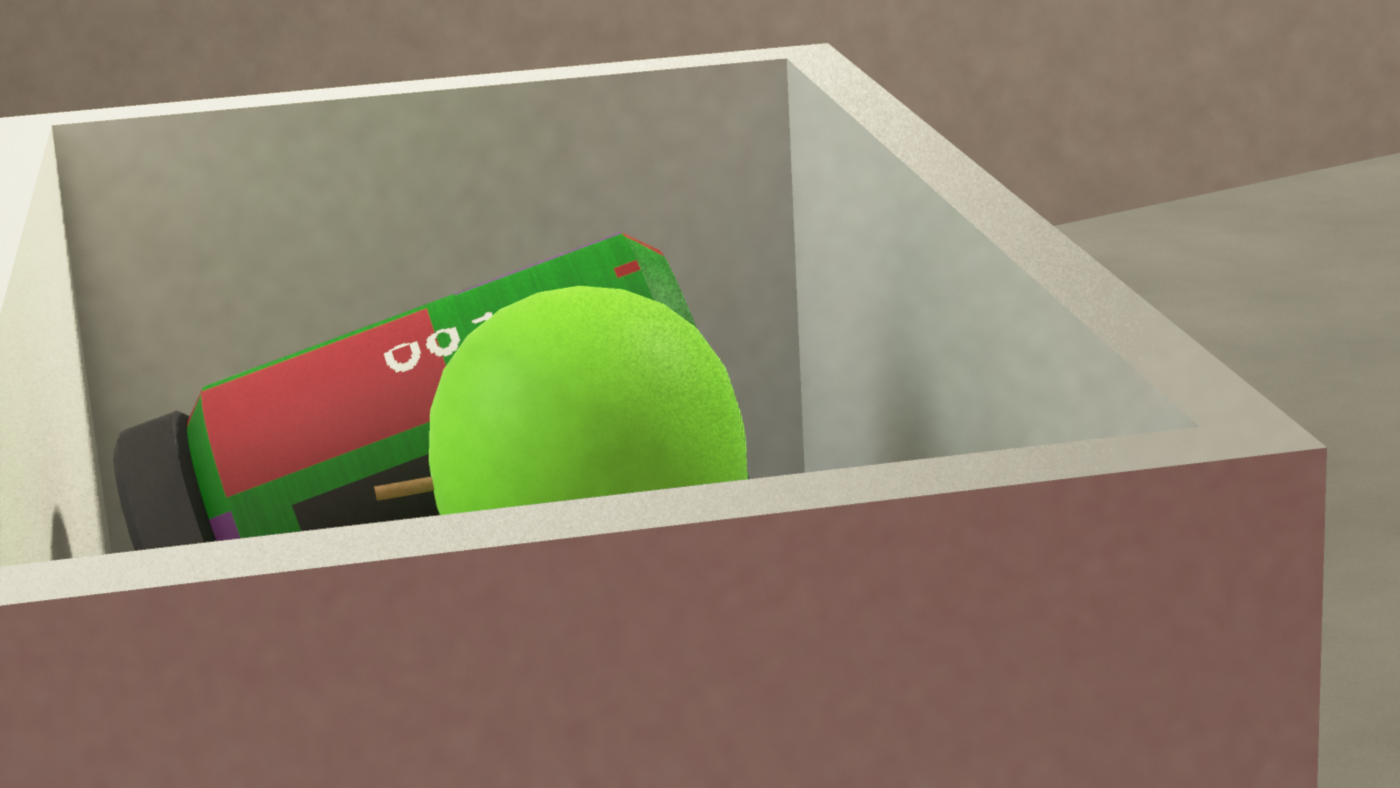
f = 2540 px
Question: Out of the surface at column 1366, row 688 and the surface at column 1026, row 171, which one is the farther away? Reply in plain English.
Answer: As for the surface at column 1366, row 688 and the surface at column 1026, row 171, the farther away is the surface at column 1026, row 171.

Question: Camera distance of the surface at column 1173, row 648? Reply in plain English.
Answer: The picture puts the surface at column 1173, row 648 at a depth of 352 millimeters.

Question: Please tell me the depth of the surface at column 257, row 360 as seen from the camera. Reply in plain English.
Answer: In camera coordinates, the surface at column 257, row 360 has a depth of 611 millimeters.

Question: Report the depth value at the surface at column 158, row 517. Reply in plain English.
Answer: In this image, the depth of the surface at column 158, row 517 is roughly 477 millimeters.

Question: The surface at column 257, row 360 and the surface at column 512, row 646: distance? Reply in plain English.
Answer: Measured point to point, the surface at column 257, row 360 and the surface at column 512, row 646 are 293 millimeters apart.

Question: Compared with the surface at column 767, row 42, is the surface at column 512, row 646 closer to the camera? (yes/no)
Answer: Yes

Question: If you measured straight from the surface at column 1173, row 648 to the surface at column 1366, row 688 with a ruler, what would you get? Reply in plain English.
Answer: The distance separating the surface at column 1173, row 648 and the surface at column 1366, row 688 is roughly 208 millimeters.

